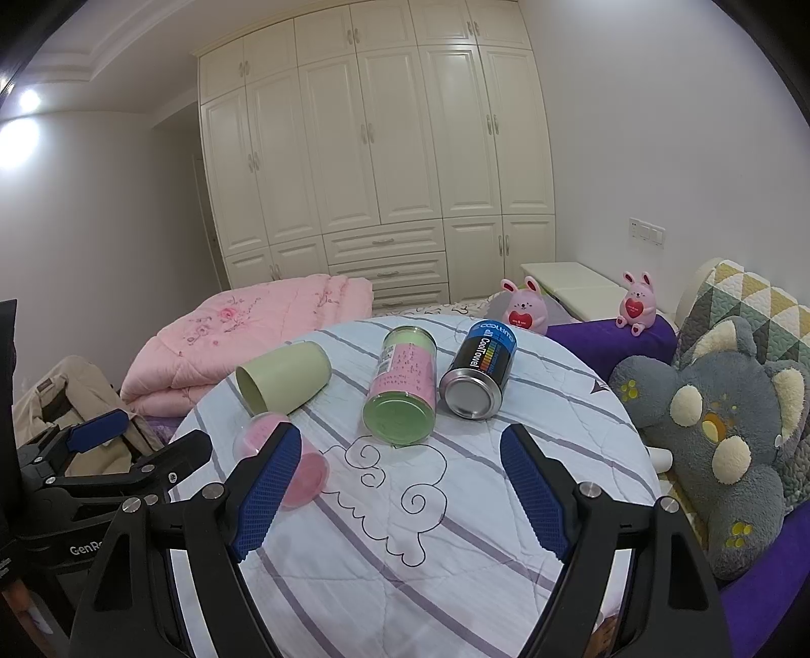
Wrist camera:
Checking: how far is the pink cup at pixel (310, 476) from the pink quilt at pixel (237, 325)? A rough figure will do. 102 cm
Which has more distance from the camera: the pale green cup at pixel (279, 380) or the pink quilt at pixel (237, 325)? the pink quilt
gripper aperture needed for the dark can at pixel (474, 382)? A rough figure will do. 6 cm
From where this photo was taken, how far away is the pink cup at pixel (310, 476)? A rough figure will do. 23 cm
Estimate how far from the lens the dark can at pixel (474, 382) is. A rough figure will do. 28 cm
